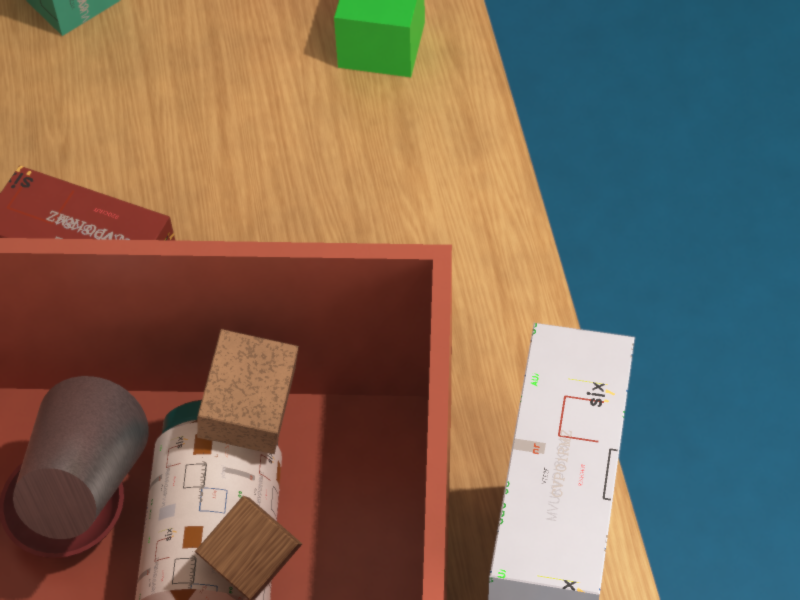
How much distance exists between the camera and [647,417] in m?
2.029

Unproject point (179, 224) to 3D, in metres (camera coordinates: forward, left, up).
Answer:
(1.303, 0.165, 0.057)

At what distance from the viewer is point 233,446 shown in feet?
3.614

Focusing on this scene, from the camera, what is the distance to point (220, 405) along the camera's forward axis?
1.075 meters

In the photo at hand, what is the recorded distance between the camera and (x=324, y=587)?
3.720ft

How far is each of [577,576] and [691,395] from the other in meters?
1.155

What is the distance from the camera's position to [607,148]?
2.251 metres

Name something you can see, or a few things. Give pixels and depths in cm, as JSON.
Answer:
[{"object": "box", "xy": [247, 391], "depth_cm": 108.2}, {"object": "cup", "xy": [78, 455], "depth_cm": 106.4}]

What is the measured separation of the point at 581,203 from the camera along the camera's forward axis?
7.229 ft

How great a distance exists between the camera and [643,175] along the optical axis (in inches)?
87.62

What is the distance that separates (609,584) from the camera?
1.133m

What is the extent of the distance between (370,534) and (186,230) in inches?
11.42

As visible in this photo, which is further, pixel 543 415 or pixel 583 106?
pixel 583 106

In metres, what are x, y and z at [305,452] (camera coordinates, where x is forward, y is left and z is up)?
(1.189, 0.065, -0.104)

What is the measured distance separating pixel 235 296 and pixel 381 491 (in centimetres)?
17.1

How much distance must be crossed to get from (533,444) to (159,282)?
28.3 centimetres

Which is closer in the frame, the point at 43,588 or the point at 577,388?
the point at 577,388

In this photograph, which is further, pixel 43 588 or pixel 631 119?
pixel 631 119
